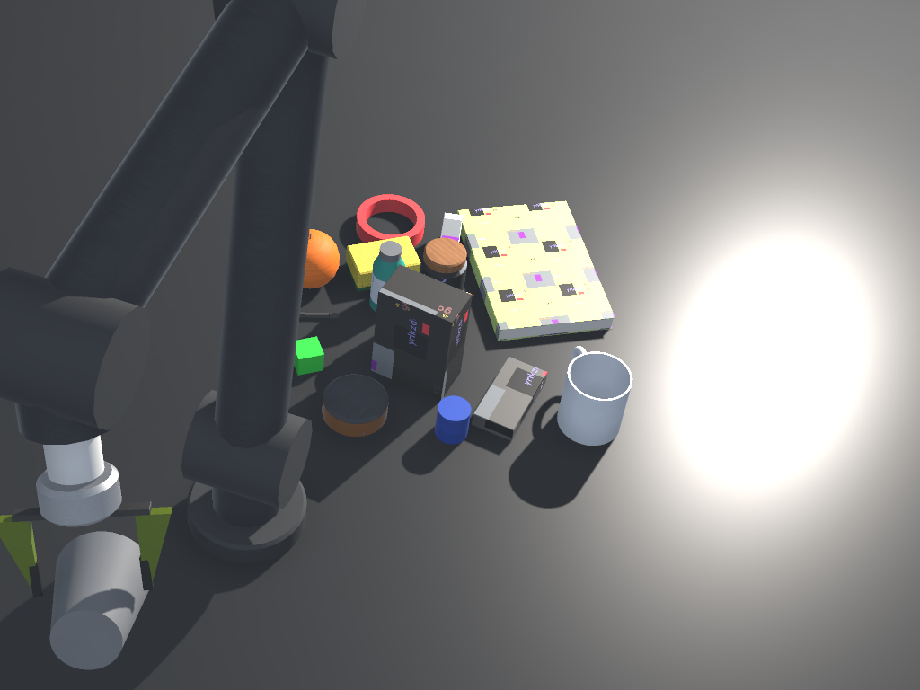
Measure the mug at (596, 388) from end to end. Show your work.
Actual size: about 12.2 cm
Edge pixels: (582, 444), (605, 353)
Size in the image = sqrt((605 - 582)^2 + (444 - 353)^2) = 94 px
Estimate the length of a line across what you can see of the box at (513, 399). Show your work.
Actual size: about 6.2 cm
Edge pixels: (490, 387), (529, 409)
Size in the image = sqrt((529 - 490)^2 + (409 - 387)^2) = 45 px
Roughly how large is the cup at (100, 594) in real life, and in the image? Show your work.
Actual size: about 13.0 cm
Edge pixels: (94, 668), (106, 532)
Size in the image = sqrt((106 - 94)^2 + (668 - 532)^2) = 137 px
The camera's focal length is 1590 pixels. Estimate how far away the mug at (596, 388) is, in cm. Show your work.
Depth = focal length * actual size / size in the image = 1590 * 12.2 / 94 = 206.4 cm
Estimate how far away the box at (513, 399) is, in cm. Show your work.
Depth = focal length * actual size / size in the image = 1590 * 6.2 / 45 = 219.1 cm
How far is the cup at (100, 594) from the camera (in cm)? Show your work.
Depth = focal length * actual size / size in the image = 1590 * 13.0 / 137 = 150.9 cm
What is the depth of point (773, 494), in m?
2.06
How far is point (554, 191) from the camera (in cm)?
243.0
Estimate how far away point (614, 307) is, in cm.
227.0
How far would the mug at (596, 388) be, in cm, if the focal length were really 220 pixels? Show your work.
Depth = focal length * actual size / size in the image = 220 * 12.2 / 94 = 28.6 cm
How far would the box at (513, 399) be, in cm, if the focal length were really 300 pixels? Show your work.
Depth = focal length * actual size / size in the image = 300 * 6.2 / 45 = 41.3 cm
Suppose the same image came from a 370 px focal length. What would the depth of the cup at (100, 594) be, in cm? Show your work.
Depth = focal length * actual size / size in the image = 370 * 13.0 / 137 = 35.1 cm
